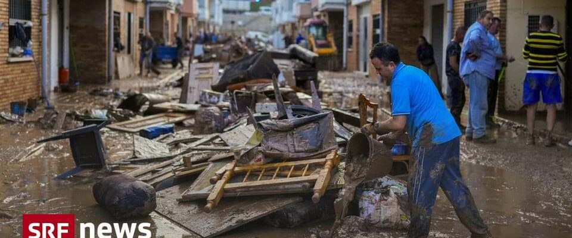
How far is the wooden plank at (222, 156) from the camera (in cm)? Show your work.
Edge pixels: (208, 160), (233, 153)
Actual size: about 25.9 cm
Size in pixels = sqrt((233 - 208)^2 + (160 - 153)^2) = 26 px
Focal length: about 740 px
Distance from the camera = focal length * actual size / size in pixels = 740 * 25.9 / 26 = 737.2 cm
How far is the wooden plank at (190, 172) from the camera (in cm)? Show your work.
Edge pixels: (174, 175), (206, 167)
Actual size: about 31.7 cm
Size in pixels = sqrt((206 - 174)^2 + (175 - 167)^2) = 33 px
Distance from the camera = focal length * actual size / size in pixels = 740 * 31.7 / 33 = 710.8 cm
